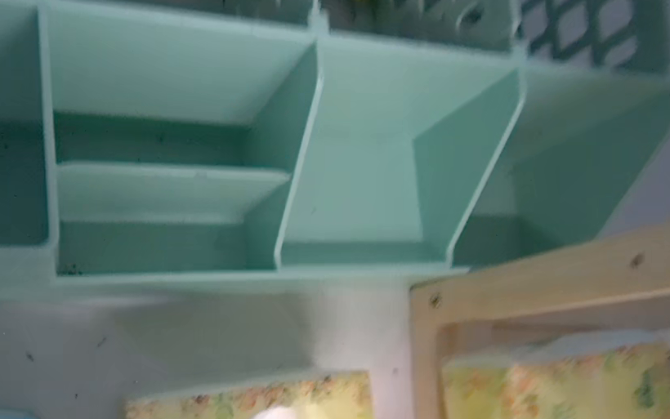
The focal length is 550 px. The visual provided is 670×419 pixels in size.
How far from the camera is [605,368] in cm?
24.2

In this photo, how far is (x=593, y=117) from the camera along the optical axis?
0.273 metres

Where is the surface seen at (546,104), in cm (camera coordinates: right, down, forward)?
(8.4, -3.7, 25.1)

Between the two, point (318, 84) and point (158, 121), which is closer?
point (318, 84)

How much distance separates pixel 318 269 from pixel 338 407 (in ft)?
0.168

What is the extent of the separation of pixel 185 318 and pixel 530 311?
0.140 m

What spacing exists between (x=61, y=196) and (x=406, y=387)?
0.590 feet

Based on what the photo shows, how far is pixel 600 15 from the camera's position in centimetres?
29.4

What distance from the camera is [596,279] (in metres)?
0.197

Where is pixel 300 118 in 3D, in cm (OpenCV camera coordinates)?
(-1.3, -2.7, 19.1)

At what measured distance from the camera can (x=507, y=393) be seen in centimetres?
21.5

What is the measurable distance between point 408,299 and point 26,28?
20.1 centimetres

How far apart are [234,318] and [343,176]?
3.01 inches

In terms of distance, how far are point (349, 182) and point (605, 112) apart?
0.114m

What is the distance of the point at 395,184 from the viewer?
263mm

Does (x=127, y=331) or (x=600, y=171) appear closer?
(x=127, y=331)

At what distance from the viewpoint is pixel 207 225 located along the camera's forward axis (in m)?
0.226

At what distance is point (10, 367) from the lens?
7.51 inches

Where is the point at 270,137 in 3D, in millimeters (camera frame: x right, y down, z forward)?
(-26, -24, 210)

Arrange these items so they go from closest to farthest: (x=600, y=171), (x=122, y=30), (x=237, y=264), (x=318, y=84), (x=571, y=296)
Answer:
1. (x=122, y=30)
2. (x=318, y=84)
3. (x=571, y=296)
4. (x=237, y=264)
5. (x=600, y=171)

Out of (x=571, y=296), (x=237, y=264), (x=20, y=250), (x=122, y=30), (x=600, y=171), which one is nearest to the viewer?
(x=20, y=250)

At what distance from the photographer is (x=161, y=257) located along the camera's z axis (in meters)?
0.217

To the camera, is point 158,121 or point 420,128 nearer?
point 158,121
